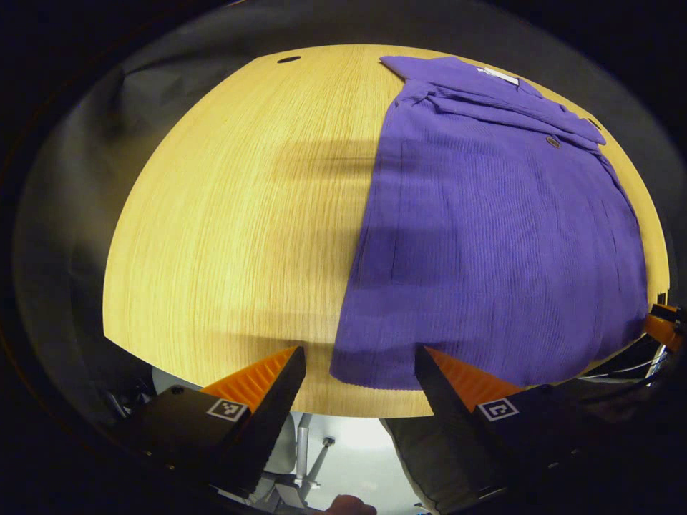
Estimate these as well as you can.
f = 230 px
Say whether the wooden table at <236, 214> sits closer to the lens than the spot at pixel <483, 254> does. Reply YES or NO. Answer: NO
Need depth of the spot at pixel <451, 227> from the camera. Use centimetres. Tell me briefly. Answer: Maybe 16.7 cm.
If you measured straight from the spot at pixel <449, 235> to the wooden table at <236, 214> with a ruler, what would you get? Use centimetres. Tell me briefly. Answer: Around 19.3 cm, point to point.
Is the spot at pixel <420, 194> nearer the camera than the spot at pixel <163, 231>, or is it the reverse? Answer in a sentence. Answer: The closer one is the spot at pixel <420, 194>.
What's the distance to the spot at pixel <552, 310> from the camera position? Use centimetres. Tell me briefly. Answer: 12.7 cm, roughly.
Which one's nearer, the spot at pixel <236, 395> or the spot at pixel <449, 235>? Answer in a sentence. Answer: Pretty sure it's the spot at pixel <236, 395>.
